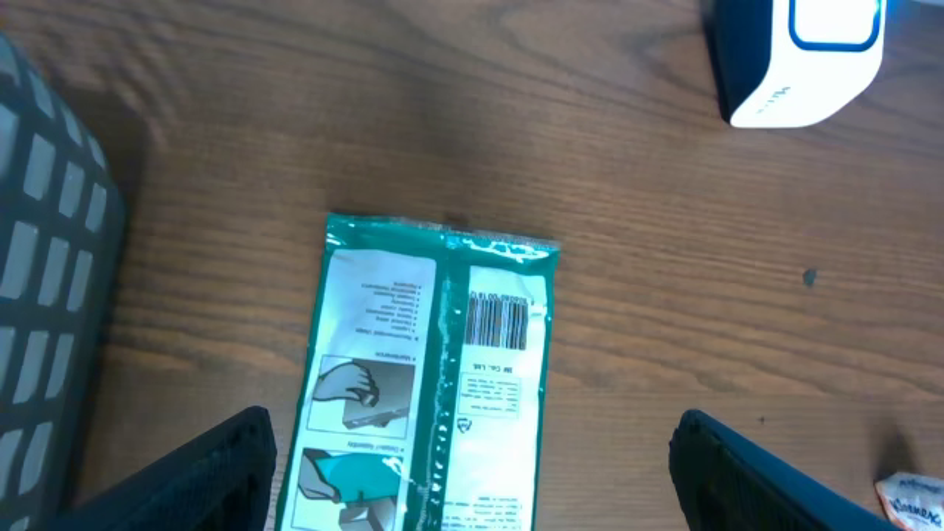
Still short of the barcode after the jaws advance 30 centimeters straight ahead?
no
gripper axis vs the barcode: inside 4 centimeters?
no
